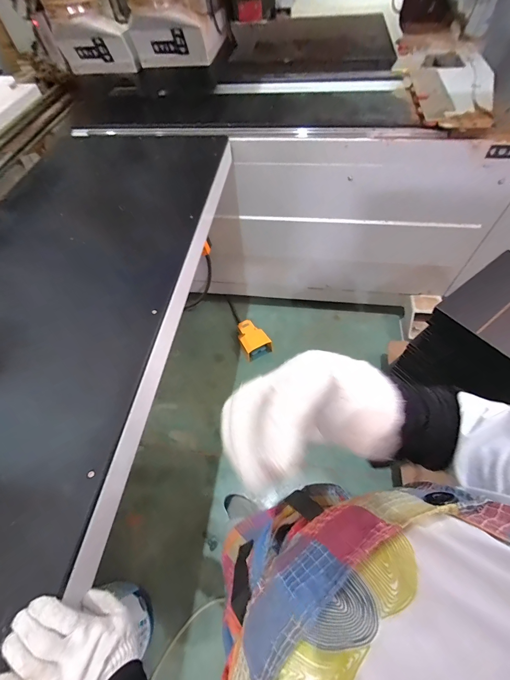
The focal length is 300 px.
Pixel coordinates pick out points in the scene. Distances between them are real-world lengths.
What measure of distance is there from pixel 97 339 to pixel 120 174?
60.6 cm

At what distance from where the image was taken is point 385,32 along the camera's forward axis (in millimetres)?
1576

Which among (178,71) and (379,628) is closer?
(379,628)

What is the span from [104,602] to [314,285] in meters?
1.466

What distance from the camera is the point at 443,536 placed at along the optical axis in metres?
0.205

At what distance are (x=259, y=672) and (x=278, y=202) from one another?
1.323m

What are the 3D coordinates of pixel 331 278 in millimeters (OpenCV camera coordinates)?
(402, -325, 1557)

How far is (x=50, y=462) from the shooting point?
0.447 meters

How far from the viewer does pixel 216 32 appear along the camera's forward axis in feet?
3.375

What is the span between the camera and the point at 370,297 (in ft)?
5.249

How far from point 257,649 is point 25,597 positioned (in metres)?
0.340

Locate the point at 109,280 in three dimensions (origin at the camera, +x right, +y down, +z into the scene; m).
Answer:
(-0.321, -0.132, 0.653)

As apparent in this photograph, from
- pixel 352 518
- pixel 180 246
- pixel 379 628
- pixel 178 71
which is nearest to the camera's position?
pixel 379 628

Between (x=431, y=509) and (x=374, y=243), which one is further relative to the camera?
(x=374, y=243)

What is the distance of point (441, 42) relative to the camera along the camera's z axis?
142.4cm

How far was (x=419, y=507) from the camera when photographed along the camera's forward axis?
0.232 m

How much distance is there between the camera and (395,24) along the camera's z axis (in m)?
1.442

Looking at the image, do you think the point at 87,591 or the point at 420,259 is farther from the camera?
the point at 420,259

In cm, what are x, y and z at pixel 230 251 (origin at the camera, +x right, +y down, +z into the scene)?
(-11.8, -42.6, 143.3)

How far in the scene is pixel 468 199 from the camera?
1.099 meters

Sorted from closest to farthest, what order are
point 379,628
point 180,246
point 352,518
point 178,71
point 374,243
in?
point 379,628
point 352,518
point 180,246
point 178,71
point 374,243

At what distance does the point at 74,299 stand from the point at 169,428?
87.7 centimetres
